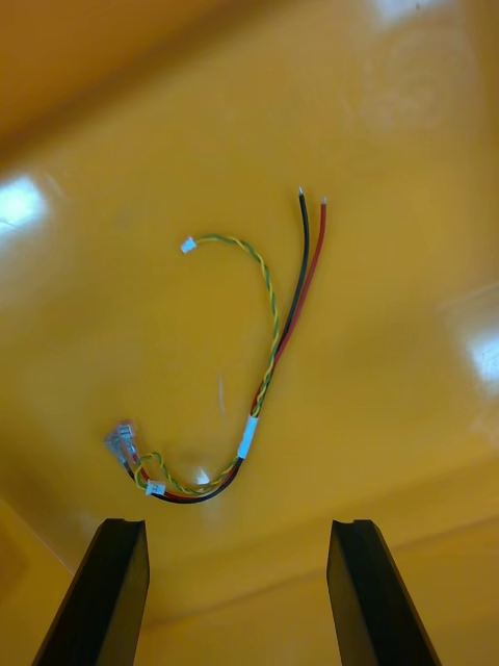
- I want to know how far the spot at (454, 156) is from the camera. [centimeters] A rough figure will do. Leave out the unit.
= 15
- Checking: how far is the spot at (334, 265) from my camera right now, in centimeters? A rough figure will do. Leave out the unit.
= 17
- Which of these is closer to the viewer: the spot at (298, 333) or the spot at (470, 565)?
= spot at (298, 333)
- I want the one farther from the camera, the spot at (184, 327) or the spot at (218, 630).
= spot at (218, 630)
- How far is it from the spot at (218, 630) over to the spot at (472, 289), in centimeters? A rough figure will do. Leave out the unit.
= 24
